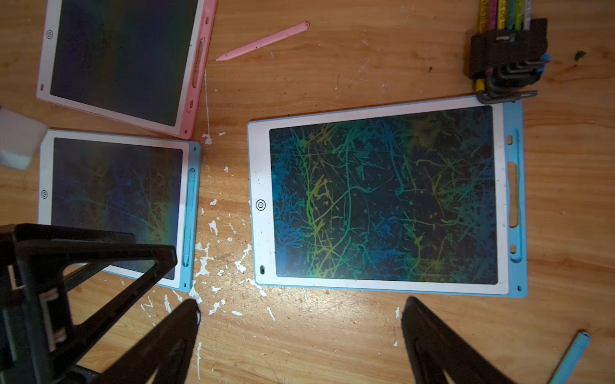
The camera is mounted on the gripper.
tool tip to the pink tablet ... 15.8 in
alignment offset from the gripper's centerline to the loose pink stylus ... 2.0 in left, 4.7 in up
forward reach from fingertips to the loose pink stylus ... 9.7 in
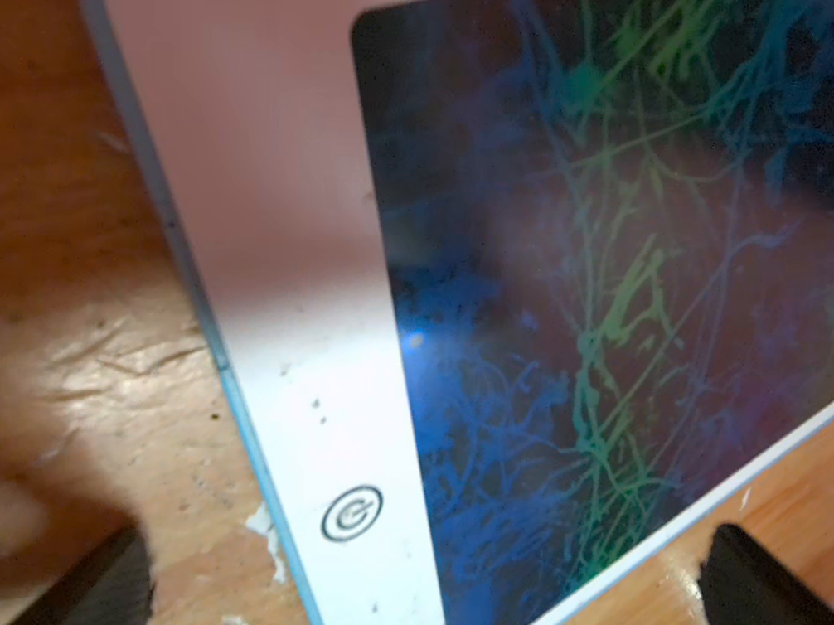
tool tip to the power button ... 0.9 in
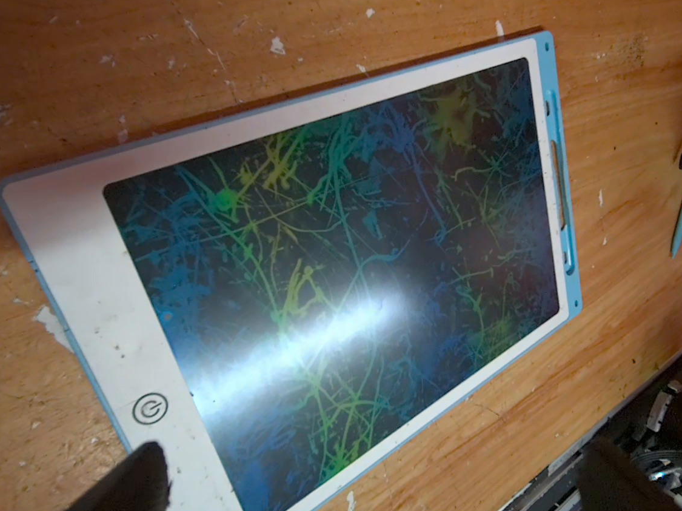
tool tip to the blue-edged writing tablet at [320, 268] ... 4.5 in
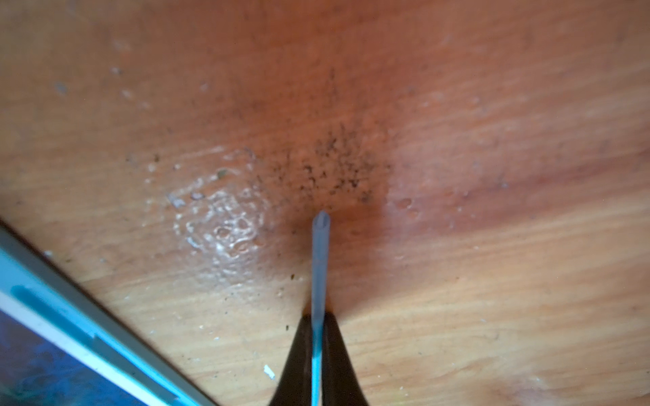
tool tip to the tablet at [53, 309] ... 3.9 in
